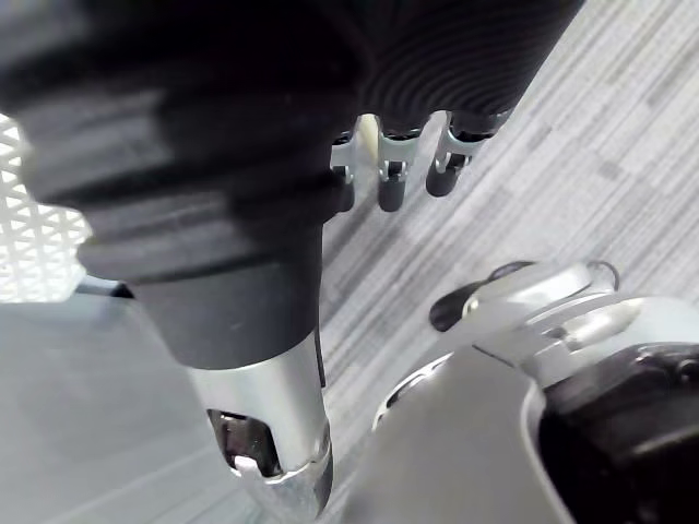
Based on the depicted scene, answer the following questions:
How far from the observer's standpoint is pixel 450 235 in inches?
22.00

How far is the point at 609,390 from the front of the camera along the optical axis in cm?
6.9

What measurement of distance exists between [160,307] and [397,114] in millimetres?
76

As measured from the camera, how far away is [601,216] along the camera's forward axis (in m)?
0.493

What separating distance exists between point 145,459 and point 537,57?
0.529 metres

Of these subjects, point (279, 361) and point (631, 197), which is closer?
point (279, 361)

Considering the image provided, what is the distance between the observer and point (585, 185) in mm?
503

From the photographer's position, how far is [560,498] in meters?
0.054

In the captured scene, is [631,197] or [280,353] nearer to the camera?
[280,353]

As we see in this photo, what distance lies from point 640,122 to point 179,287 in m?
0.687

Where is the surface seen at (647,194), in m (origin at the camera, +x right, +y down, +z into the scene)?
(0.451, -0.116, 0.478)

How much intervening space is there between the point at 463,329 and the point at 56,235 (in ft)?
0.711

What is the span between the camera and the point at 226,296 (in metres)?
0.055

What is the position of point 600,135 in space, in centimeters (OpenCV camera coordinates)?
(40.1, -21.3, 50.4)

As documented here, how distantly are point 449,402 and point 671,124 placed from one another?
66.7 centimetres

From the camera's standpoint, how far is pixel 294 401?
0.068 m

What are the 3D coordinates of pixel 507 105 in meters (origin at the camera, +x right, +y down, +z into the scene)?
(0.049, -0.049, 0.096)

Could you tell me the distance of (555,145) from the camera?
522mm

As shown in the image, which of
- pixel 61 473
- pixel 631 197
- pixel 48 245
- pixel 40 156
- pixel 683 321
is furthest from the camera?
pixel 631 197

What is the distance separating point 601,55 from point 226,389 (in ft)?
2.393

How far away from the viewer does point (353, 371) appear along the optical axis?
58.9 centimetres

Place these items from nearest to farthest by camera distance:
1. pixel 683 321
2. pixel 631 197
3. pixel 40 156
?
pixel 40 156, pixel 683 321, pixel 631 197

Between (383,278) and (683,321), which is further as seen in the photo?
(383,278)
